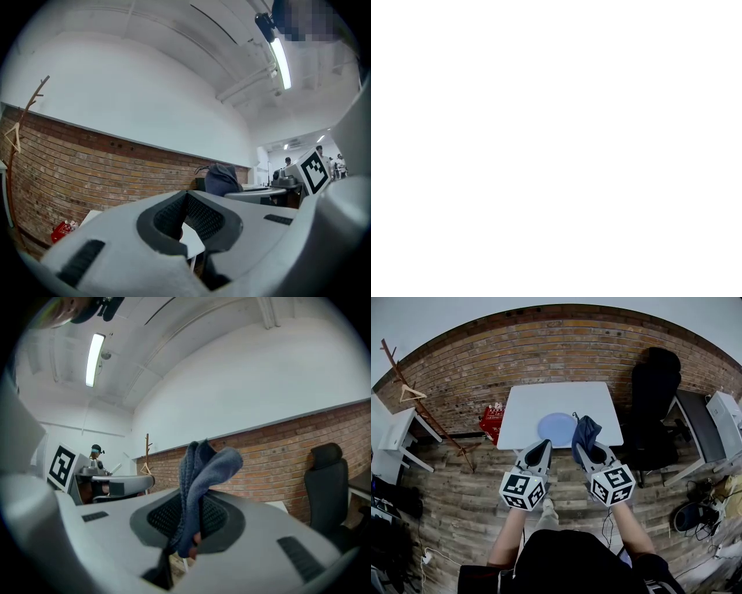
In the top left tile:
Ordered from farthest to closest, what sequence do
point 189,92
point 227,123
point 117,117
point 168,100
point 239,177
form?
point 239,177 > point 227,123 > point 189,92 > point 168,100 > point 117,117

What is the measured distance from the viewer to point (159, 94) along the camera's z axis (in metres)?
0.901

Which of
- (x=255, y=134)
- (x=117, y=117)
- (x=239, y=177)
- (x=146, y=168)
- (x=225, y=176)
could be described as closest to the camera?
(x=225, y=176)

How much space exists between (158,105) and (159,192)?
3.038 ft

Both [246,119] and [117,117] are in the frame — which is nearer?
[117,117]

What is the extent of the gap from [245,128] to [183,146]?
2534 mm

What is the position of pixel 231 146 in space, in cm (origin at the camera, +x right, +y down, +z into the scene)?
(95.3, -3.4, 167.5)

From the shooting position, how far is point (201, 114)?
1275mm

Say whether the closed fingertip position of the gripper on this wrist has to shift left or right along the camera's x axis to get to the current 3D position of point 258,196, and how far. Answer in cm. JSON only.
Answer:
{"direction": "right", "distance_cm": 9.7}

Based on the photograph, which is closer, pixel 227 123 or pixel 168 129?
pixel 168 129

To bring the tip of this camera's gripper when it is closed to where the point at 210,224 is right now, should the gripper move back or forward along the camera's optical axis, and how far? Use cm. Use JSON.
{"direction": "back", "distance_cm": 5.1}

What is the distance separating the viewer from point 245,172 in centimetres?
226.7

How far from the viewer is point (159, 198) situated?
8.1 cm

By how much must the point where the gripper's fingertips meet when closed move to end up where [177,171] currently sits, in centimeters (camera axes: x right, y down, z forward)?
(-11.1, 22.5, 91.4)

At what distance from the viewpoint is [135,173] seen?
2.479ft

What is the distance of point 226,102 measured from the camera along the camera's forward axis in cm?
198.1

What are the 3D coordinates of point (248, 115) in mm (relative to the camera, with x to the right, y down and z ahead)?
(2174, -1127, 2561)

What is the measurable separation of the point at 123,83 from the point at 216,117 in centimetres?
147.8

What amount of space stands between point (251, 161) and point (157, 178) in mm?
2877

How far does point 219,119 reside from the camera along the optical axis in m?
1.572

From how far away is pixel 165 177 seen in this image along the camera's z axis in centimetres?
93.0

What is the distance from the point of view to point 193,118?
1.157m

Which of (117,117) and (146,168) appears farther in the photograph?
(146,168)

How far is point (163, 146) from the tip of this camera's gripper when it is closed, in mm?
759

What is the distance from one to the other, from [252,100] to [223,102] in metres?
1.076

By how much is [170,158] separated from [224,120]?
1371 millimetres

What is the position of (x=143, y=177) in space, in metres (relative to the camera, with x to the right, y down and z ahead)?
(-0.416, 0.293, 0.792)
